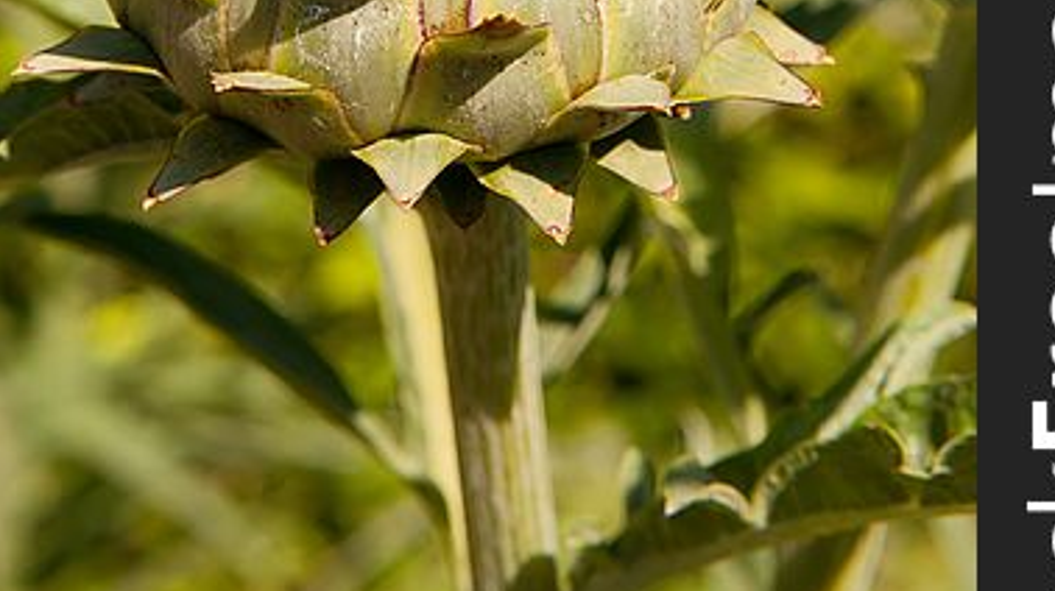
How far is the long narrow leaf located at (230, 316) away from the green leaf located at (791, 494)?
approx. 9.4 cm

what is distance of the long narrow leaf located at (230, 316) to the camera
approx. 53.9 cm

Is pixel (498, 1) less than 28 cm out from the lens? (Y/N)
N

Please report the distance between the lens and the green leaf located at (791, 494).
approx. 48.4 cm

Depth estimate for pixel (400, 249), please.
approx. 59.0 cm

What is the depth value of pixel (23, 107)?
approx. 50.4 cm

